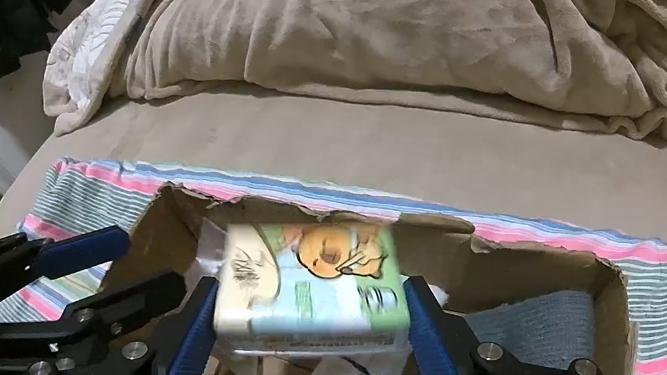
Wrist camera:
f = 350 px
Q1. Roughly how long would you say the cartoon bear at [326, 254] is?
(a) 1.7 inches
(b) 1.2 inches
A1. b

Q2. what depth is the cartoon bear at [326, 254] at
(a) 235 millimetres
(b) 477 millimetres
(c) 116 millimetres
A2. c

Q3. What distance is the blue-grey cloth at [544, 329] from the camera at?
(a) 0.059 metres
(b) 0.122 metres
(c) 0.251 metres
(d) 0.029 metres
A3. b

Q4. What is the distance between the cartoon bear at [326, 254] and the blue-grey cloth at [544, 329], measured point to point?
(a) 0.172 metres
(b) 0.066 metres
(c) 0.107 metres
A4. c

